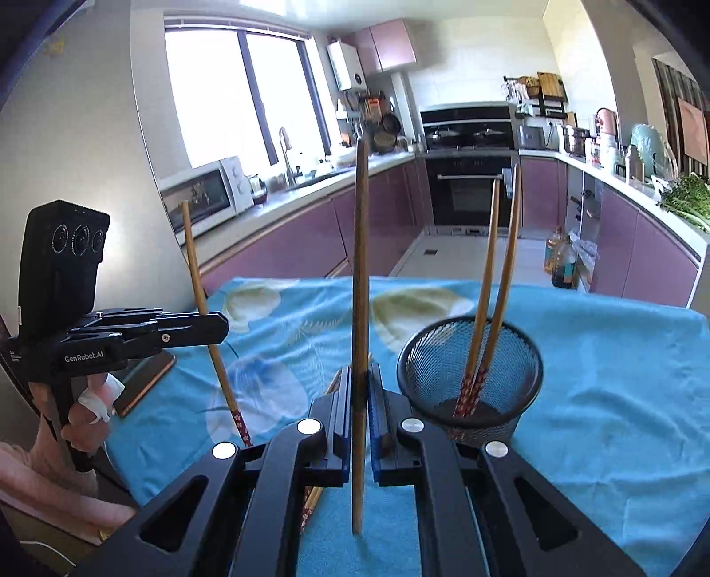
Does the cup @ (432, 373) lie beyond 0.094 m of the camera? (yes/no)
Yes
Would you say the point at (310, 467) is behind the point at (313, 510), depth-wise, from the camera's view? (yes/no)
No
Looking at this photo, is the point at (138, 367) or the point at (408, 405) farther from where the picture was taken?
The point at (138, 367)
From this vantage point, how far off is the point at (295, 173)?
~1.578 m
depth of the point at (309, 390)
~0.283 m
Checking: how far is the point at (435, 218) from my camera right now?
~2.338 m
